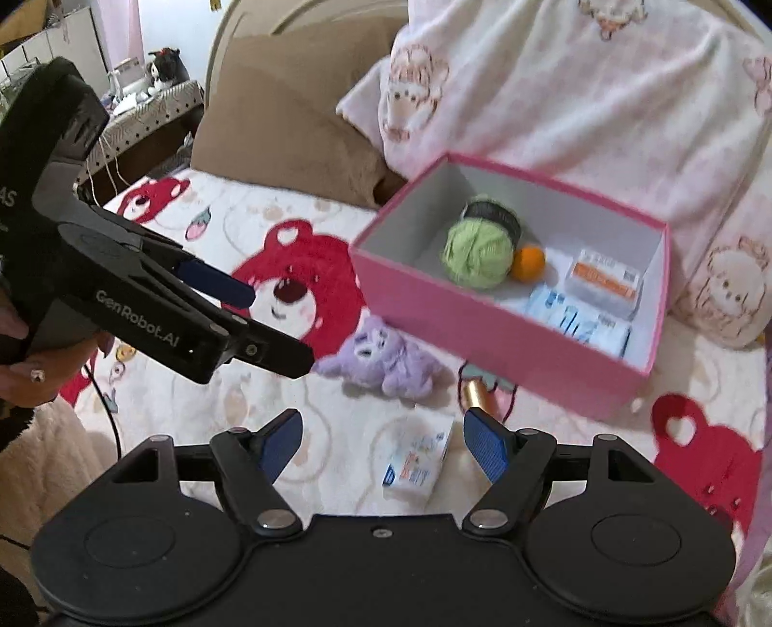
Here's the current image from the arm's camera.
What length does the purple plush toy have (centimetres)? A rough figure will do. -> 10
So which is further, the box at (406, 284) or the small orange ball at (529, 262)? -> small orange ball
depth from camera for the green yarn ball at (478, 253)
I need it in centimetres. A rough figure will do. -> 36
